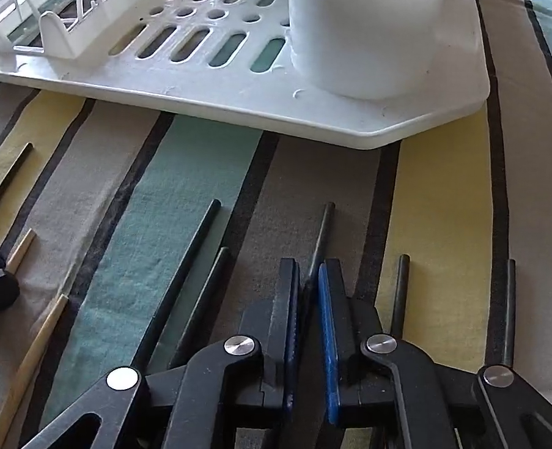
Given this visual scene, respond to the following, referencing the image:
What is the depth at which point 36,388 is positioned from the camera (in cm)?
11.5

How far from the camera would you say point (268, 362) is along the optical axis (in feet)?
0.267

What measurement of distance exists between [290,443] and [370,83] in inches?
5.46

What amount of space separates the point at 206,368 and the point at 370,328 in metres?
0.041

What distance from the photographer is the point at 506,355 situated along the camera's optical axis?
4.43 inches

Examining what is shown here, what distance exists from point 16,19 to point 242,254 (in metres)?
0.256

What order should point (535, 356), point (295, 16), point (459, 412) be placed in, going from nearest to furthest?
1. point (459, 412)
2. point (535, 356)
3. point (295, 16)

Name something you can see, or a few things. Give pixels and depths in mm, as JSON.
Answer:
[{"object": "white cup", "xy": [365, 7], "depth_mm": 114}, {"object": "white drying rack", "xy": [208, 97], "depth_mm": 158}]

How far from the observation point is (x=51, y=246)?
14.2 centimetres

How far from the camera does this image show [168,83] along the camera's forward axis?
16.7 cm

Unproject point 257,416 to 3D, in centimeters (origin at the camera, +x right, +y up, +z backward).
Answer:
(-0.4, -4.1, -7.2)

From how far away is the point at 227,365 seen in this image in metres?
0.077

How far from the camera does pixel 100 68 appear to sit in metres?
0.179

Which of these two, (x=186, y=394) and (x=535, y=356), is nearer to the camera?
(x=186, y=394)

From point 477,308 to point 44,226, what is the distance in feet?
0.594

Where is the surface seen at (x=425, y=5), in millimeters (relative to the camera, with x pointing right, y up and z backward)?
(55, 80, -114)

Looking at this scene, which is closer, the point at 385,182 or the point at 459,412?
the point at 459,412

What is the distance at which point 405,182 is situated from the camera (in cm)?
14.8
